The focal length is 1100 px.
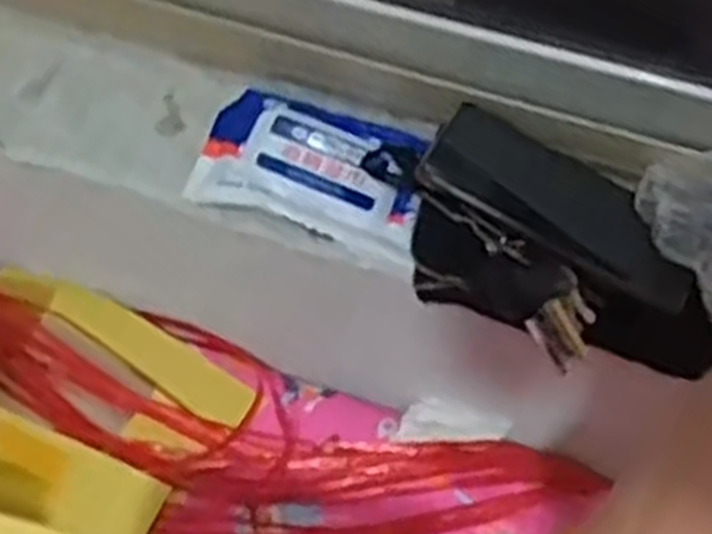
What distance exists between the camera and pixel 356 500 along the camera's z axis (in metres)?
0.710

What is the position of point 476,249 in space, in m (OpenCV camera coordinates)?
(0.070, -0.010, 0.645)

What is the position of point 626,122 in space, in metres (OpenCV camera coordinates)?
(0.159, -0.084, 0.652)

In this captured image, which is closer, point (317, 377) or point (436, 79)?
point (436, 79)

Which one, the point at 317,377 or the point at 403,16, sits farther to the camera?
the point at 317,377

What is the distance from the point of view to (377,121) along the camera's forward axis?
0.726 m

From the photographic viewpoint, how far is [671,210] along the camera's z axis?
2.090ft

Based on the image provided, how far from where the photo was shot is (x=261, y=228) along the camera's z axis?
27.04 inches

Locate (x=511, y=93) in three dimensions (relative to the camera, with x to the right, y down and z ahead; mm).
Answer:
(93, -104, 666)

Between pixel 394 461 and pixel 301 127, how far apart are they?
226mm

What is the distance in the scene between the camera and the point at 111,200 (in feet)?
2.342

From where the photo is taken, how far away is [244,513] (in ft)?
2.311

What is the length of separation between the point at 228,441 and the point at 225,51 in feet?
0.856

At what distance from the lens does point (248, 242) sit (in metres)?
0.703

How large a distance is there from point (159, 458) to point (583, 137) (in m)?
0.341

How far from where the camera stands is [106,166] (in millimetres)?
705

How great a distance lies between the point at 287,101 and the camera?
713 millimetres

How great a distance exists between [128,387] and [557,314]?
30.8 cm

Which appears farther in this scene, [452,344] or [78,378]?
[78,378]

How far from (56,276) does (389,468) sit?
28.8cm

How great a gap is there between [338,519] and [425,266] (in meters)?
0.180
